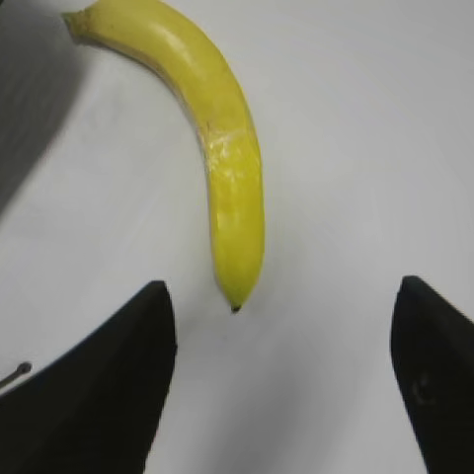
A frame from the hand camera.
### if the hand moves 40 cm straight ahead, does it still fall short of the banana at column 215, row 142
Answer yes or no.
No

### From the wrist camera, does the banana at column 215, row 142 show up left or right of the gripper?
Looks like left.

